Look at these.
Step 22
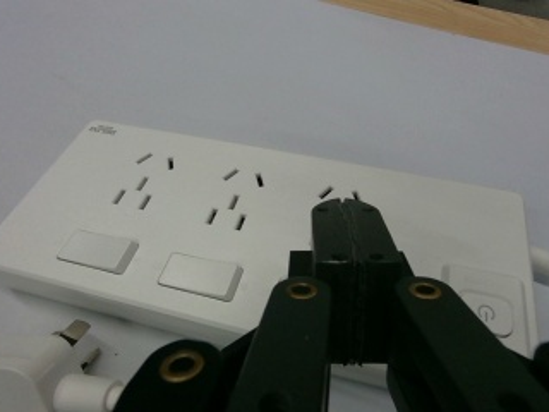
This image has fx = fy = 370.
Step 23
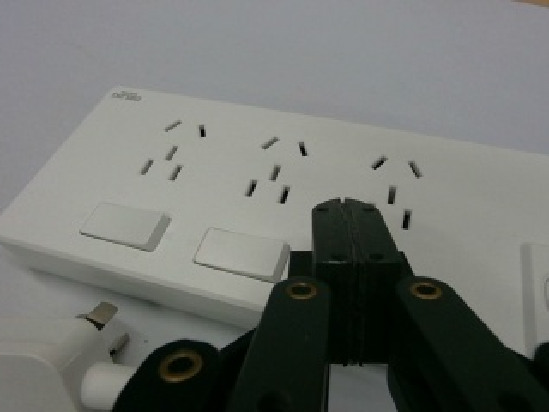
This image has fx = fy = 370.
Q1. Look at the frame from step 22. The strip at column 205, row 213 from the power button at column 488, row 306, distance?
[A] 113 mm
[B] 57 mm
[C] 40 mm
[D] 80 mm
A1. A

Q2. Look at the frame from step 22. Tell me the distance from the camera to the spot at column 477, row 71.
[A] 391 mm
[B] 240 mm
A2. B

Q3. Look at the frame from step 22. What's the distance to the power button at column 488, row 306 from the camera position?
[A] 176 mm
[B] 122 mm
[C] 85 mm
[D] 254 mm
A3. B

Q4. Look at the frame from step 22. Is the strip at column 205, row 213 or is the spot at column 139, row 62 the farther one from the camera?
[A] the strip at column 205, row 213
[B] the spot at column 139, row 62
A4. B

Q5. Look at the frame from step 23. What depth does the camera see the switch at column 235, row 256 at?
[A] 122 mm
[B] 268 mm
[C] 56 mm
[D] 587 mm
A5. A

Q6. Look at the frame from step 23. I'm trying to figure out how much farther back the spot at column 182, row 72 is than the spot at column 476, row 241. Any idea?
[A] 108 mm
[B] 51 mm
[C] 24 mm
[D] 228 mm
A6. A

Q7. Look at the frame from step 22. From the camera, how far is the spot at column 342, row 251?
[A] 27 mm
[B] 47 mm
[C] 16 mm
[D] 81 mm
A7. D

